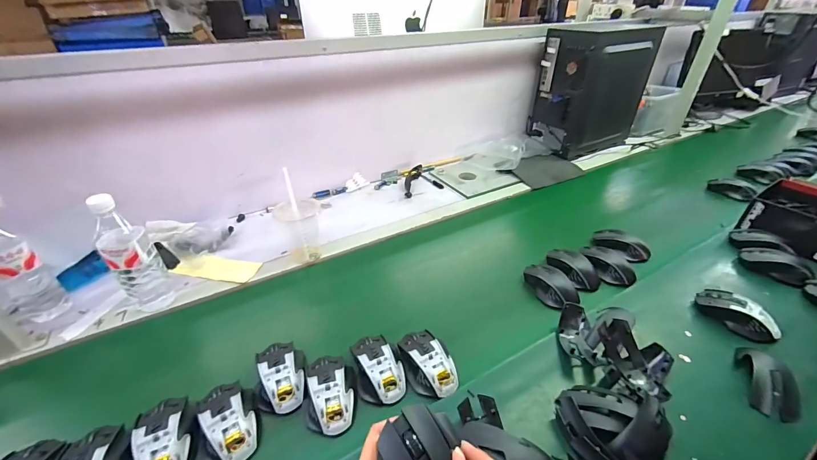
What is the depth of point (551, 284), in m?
0.663
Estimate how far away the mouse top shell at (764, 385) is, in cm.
50.5
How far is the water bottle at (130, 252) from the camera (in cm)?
60.5
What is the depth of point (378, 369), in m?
0.514
